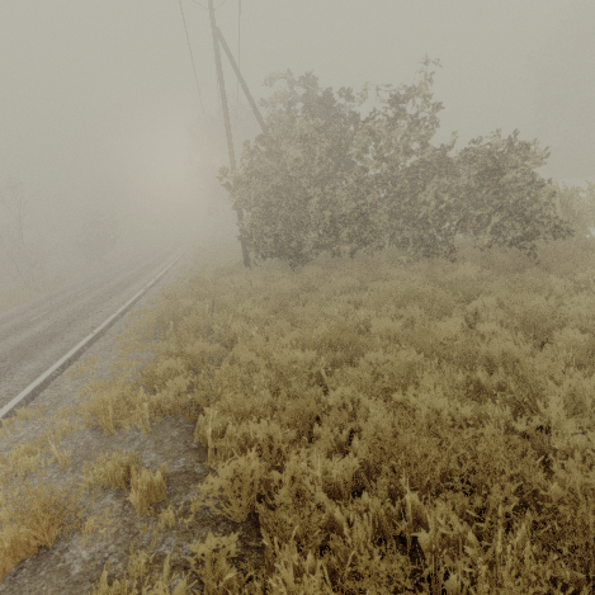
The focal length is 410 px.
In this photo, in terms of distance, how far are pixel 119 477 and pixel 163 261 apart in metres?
27.0

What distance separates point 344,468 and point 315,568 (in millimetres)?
999

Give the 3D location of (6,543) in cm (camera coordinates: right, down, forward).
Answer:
(-259, 217, 358)

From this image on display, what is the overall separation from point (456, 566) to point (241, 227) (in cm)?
1598

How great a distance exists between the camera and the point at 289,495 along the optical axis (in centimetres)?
379

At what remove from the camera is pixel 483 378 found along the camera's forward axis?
4850 mm

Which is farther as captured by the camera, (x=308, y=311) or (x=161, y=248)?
(x=161, y=248)

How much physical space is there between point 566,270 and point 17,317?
18477 millimetres

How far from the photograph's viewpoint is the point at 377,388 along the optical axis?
212 inches

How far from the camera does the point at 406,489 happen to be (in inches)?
147

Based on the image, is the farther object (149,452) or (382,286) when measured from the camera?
(382,286)

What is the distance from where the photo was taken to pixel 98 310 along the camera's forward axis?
567 inches

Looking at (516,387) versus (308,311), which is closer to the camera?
(516,387)

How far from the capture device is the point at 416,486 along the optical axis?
3845 millimetres

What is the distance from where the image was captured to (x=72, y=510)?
3.87 m

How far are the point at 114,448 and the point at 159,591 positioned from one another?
3.19m

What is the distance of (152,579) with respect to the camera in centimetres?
332

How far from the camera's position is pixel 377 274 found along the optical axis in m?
11.4

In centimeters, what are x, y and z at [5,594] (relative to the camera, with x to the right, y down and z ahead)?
(-242, 243, 337)

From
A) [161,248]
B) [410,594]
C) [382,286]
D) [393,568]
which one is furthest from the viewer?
[161,248]

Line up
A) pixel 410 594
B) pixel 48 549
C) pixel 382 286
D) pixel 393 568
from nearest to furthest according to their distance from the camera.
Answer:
pixel 410 594
pixel 393 568
pixel 48 549
pixel 382 286

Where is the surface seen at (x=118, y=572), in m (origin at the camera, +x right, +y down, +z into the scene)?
(-1.49, 2.25, 3.44)
